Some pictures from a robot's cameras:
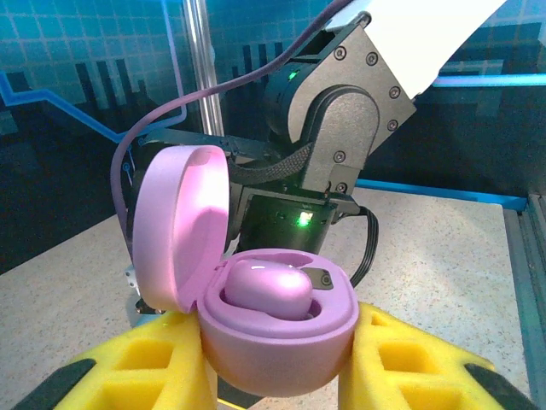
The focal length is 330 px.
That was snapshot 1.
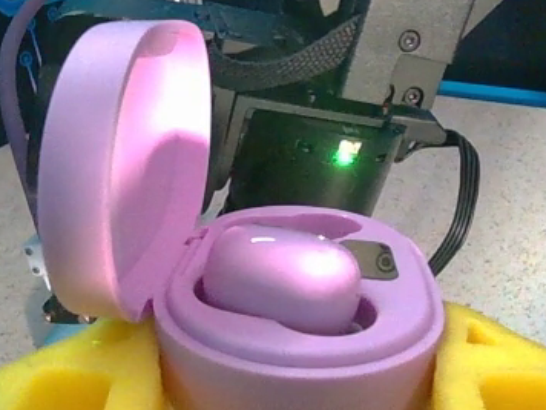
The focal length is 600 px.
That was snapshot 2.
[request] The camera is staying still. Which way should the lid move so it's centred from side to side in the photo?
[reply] right
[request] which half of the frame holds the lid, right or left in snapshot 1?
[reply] left
